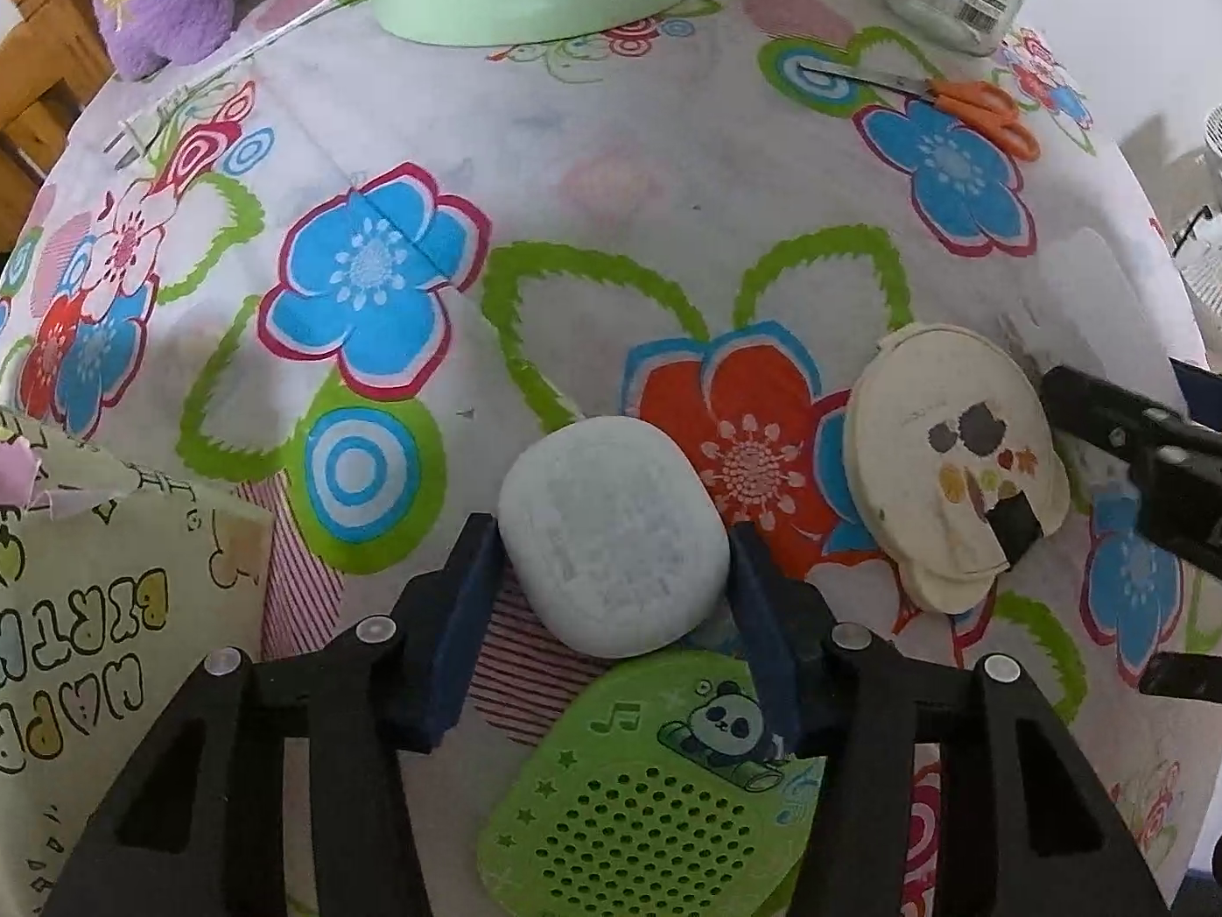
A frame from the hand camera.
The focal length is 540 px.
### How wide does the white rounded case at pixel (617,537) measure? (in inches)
Roughly 1.7 in.

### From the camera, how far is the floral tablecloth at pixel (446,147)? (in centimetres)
Roughly 16.9 cm.

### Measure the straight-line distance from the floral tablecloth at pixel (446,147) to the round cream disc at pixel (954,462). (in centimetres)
Roughly 18.8 cm.

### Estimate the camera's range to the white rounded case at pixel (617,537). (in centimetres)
Roughly 10.4 cm.

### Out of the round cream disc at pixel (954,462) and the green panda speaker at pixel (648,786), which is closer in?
The green panda speaker.

